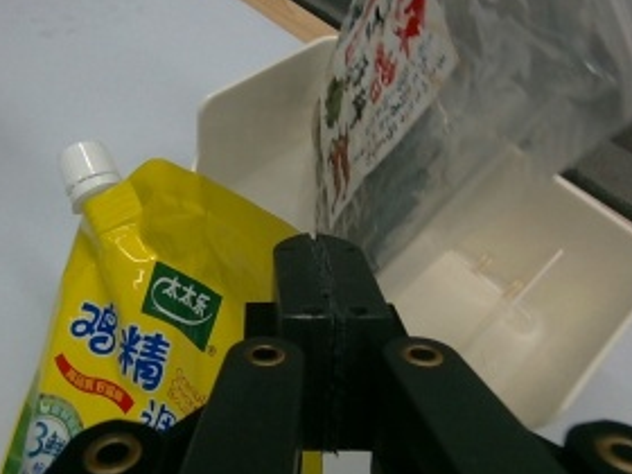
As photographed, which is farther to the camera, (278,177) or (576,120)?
(278,177)

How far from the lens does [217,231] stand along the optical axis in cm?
16.6

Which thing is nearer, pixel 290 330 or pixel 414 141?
pixel 290 330

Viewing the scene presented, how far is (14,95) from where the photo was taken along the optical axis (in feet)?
1.206

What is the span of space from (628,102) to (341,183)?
151 millimetres

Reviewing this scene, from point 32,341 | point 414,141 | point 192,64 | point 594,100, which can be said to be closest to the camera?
point 594,100

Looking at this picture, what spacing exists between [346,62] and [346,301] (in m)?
0.206

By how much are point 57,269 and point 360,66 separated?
0.216m

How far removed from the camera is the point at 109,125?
0.367 metres

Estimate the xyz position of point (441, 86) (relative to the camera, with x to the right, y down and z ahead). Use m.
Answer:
(0.042, -0.051, 0.170)

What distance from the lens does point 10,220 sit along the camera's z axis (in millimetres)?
306

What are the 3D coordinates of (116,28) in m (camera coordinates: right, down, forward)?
(-0.183, -0.191, 0.434)

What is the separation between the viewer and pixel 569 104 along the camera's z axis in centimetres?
11.9

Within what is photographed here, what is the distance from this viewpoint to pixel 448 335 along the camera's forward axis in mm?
315

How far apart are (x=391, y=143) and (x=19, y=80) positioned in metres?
0.336

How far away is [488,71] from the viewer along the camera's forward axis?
0.147 m

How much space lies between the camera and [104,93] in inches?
15.19
